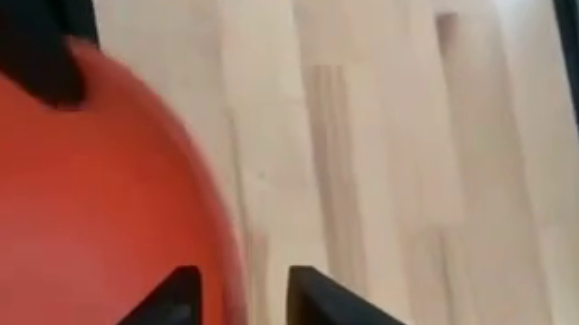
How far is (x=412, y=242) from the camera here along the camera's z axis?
1.190ft

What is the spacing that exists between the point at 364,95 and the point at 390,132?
0.03 m

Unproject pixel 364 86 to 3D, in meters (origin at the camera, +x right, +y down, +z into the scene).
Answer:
(0.043, -0.045, 0.378)

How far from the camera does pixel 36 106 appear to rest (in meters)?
0.14

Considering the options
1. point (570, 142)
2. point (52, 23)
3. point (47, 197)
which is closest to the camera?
point (52, 23)

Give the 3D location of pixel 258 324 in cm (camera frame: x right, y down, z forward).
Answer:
(-1.7, 8.6, 31.7)

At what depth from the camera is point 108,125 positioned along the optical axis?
136 millimetres

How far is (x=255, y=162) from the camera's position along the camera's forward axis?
0.34 meters

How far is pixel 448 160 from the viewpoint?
0.39m

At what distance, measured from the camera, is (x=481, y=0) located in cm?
42.5

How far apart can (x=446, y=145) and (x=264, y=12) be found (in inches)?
5.42

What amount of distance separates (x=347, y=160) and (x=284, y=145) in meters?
0.04

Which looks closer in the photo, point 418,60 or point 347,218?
point 347,218

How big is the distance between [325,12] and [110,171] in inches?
10.42

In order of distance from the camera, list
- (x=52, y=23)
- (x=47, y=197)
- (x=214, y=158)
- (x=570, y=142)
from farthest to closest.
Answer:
1. (x=570, y=142)
2. (x=214, y=158)
3. (x=47, y=197)
4. (x=52, y=23)

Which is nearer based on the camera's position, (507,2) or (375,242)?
(375,242)

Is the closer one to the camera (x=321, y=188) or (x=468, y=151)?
(x=321, y=188)

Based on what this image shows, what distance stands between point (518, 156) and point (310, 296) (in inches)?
13.50

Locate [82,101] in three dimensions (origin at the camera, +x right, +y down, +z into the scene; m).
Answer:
(-0.048, -0.014, 0.136)

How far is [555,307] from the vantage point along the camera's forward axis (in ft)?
1.26

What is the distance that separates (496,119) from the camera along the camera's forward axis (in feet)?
1.33

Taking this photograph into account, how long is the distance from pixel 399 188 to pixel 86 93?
0.26 m

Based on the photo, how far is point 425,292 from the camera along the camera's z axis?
357mm
